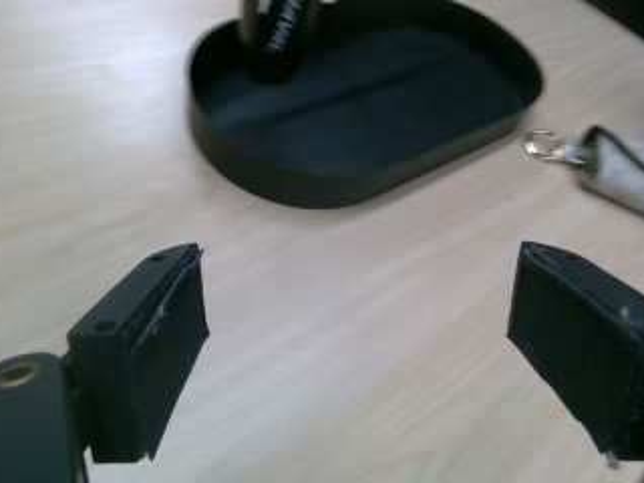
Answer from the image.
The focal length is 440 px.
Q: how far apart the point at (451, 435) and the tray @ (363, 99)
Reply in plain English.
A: Looks like 23.2 centimeters.
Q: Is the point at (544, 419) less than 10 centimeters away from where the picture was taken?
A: no
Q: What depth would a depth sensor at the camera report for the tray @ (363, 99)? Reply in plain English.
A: About 32.3 centimeters from the camera.
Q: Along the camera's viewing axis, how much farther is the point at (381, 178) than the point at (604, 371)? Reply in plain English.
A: The gap is 18.0 centimeters.
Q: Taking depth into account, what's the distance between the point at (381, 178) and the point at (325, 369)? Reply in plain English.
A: Around 11.3 centimeters, point to point.
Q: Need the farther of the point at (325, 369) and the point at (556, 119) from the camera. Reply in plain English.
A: I think the point at (556, 119).
